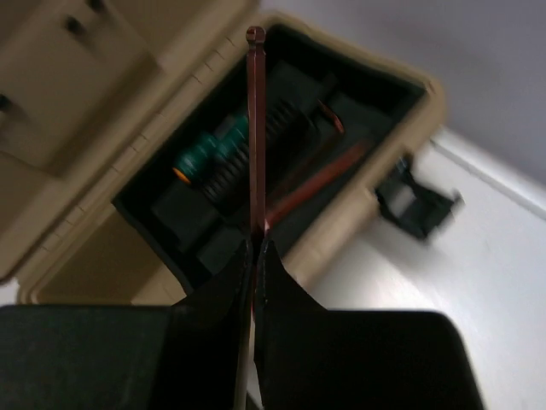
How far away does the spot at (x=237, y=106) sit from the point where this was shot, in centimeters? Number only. 40.8
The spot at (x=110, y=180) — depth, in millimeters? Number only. 378
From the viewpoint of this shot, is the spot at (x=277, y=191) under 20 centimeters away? nope
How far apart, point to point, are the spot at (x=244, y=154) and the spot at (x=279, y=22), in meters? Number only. 0.170
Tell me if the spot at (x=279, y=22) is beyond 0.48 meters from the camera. nope
